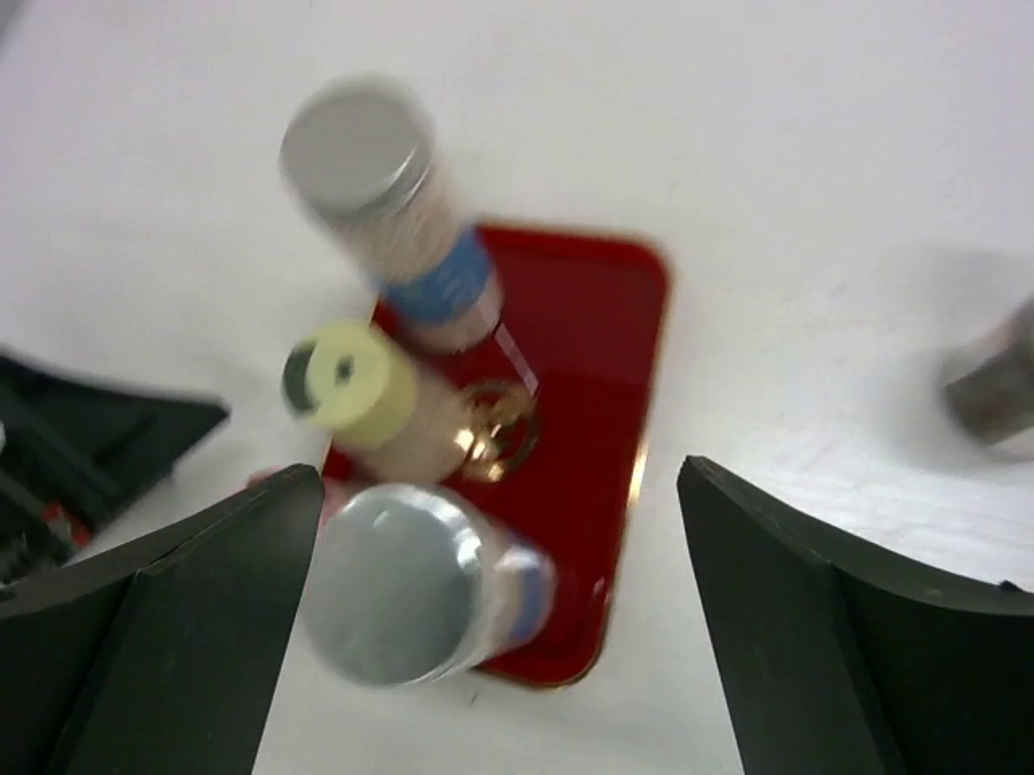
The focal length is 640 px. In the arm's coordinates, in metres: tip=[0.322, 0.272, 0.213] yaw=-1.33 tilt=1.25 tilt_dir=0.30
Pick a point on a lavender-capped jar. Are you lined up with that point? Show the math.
Lavender-capped jar: at (396, 590)
Going straight down, the gripper lands at: (586, 563)
Gap right in the picture ≈ -0.036 m
Gap up in the picture ≈ -0.023 m
Picture right, in the arm's axes = (cos(yaw), sin(yaw)) = (cos(-1.33), sin(-1.33)) = (0.238, -0.971)
Picture up, in the arm's axes = (-sin(yaw), cos(yaw)) = (0.971, 0.238)
Move = gap right · picture right + gap up · picture up = -0.036 · (0.238, -0.971) + (-0.023) · (0.971, 0.238) = (-0.031, 0.029) m
Target = tip + move = (0.322, 0.272) + (-0.031, 0.029) = (0.291, 0.301) m
Distance to move = √((-0.031)² + 0.029²) = 0.042 m
Lined up (within 0.02 m)? 0.042 ≥ 0.02, so no
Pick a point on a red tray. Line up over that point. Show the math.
Red tray: at (601, 359)
Going straight down, the gripper lands at: (586, 563)
Gap right in the picture ≈ 0.016 m
Gap up in the picture ≈ 0.109 m
Picture right, in the arm's axes = (cos(yaw), sin(yaw)) = (cos(-1.33), sin(-1.33)) = (0.238, -0.971)
Picture up, in the arm's axes = (-sin(yaw), cos(yaw)) = (0.971, 0.238)
Move = gap right · picture right + gap up · picture up = 0.016 · (0.238, -0.971) + 0.109 · (0.971, 0.238) = (0.110, 0.010) m
Target = tip + move = (0.322, 0.272) + (0.110, 0.010) = (0.432, 0.282) m
Distance to move = √(0.110² + 0.010²) = 0.110 m
Lined up already (within 0.02 m)? 0.110 ≥ 0.02, so no
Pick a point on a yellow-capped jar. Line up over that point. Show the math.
Yellow-capped jar: at (343, 373)
Going straight down, the gripper lands at: (586, 563)
Gap right in the picture ≈ -0.084 m
Gap up in the picture ≈ 0.066 m
Picture right, in the arm's axes = (cos(yaw), sin(yaw)) = (cos(-1.33), sin(-1.33)) = (0.238, -0.971)
Picture up, in the arm's axes = (-sin(yaw), cos(yaw)) = (0.971, 0.238)
Move = gap right · picture right + gap up · picture up = -0.084 · (0.238, -0.971) + 0.066 · (0.971, 0.238) = (0.044, 0.097) m
Target = tip + move = (0.322, 0.272) + (0.044, 0.097) = (0.366, 0.369) m
Distance to move = √(0.044² + 0.097²) = 0.107 m
Lined up already (within 0.02 m)? 0.107 ≥ 0.02, so no
